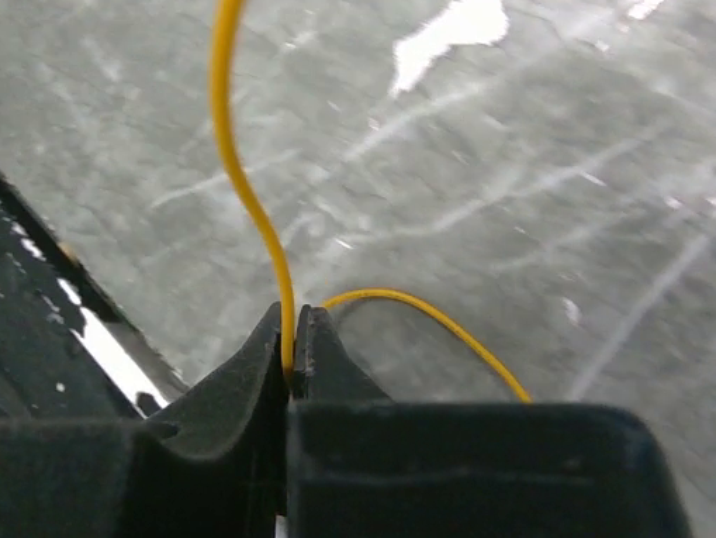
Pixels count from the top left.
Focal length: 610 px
**Let me know the depth of the surface at <189, 362>. Report lengths in m.**
0.180 m

**Judging from the image, how far is the surface at <698, 251> from the surface at <692, 126>? Report lengths in m.**
0.028 m

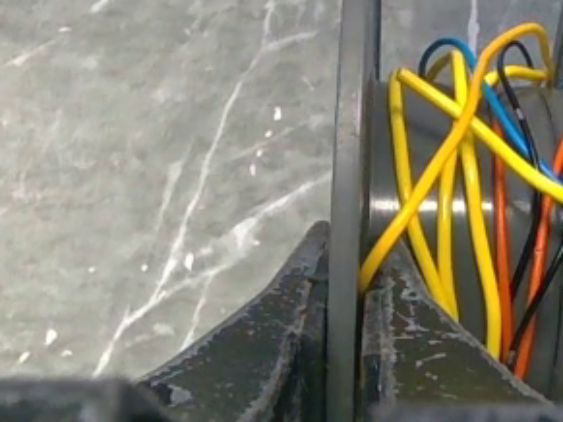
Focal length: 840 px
**Let me know the depth of the surface at <540, 210>. Report lengths in m.**
0.152 m

**Judging from the image, how far is the surface at <457, 217> from the surface at <18, 179>? Report lengths in m.**
0.285 m

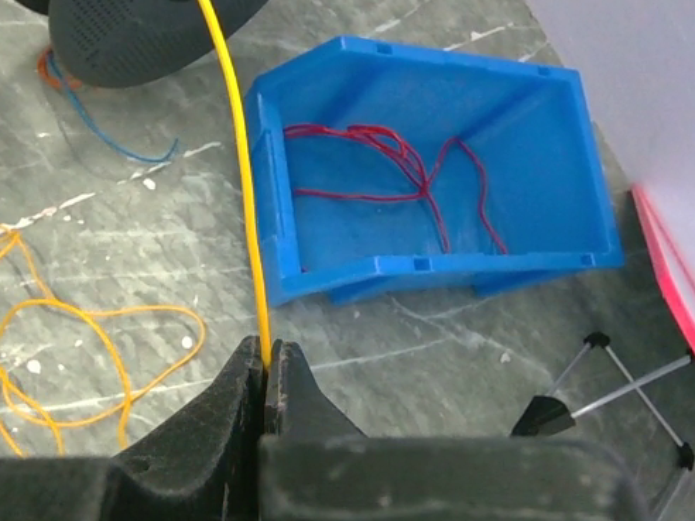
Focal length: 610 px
**Let me know the depth of the surface at <44, 156>. Report lengths in m.**
0.386 m

**Judging from the image, how far is the surface at <178, 391> from the surface at <304, 213>? Report lengths in m.**
0.160 m

